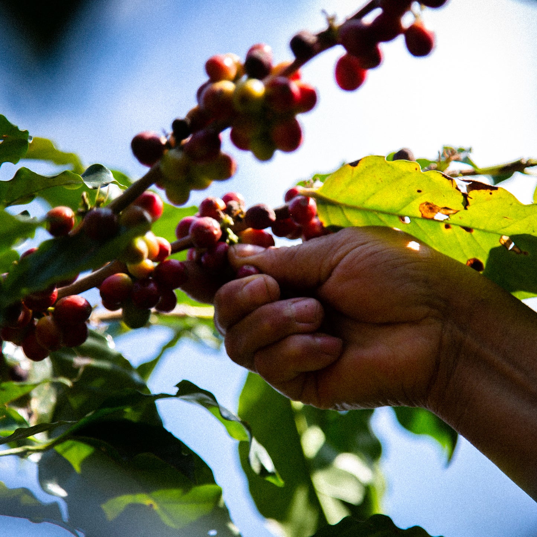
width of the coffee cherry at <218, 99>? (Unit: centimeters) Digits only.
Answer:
1.4
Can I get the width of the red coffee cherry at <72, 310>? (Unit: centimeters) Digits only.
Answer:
1.6
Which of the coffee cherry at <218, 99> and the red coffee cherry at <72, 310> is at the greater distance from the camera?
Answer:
red coffee cherry
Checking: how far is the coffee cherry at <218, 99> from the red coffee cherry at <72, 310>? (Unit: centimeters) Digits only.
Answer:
10.9
